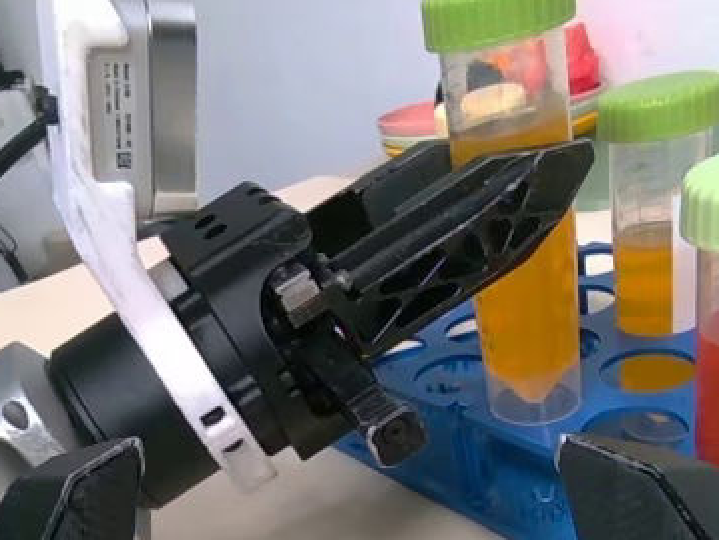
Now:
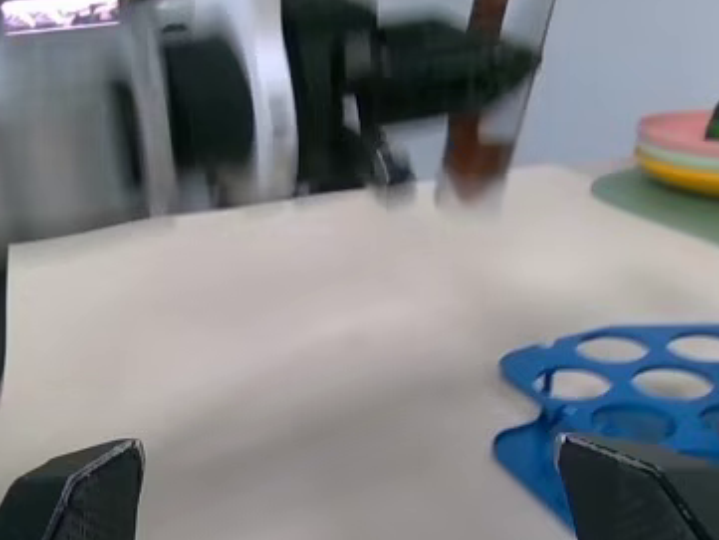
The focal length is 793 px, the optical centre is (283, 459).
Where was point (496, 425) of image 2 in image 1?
hidden
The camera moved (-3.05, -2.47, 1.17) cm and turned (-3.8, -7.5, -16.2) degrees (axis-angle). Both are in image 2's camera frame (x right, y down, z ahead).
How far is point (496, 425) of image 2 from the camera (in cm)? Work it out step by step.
Match in image 1: hidden, so can't triangulate
Estimated depth: about 34.8 cm
